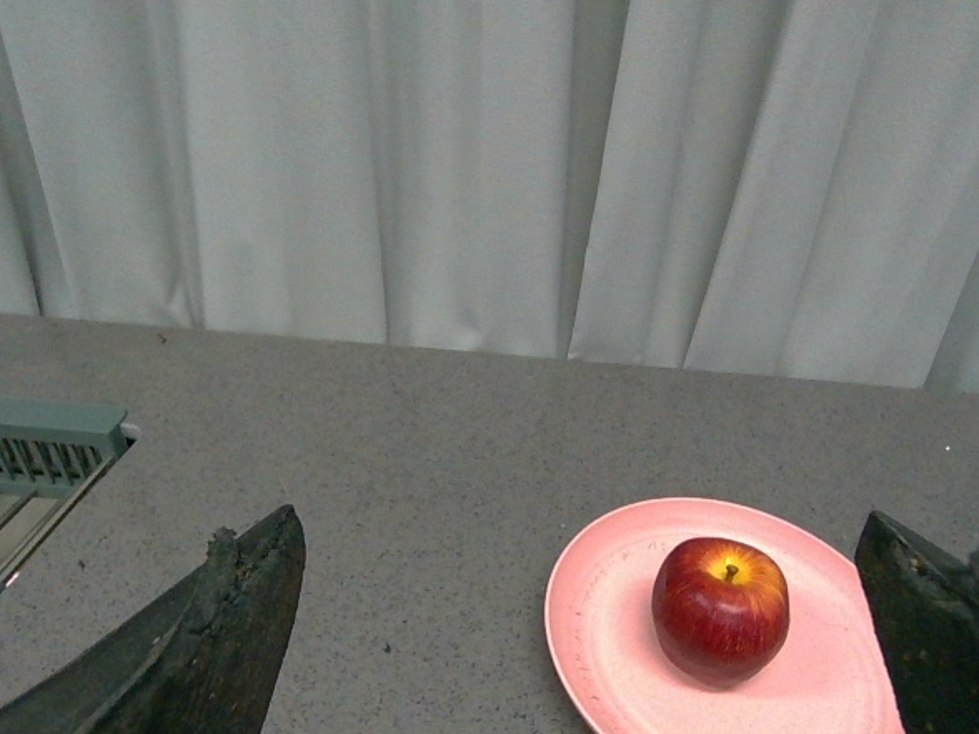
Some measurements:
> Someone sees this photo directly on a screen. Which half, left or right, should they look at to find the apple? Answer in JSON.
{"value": "right"}
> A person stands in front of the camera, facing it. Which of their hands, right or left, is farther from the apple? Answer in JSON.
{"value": "right"}
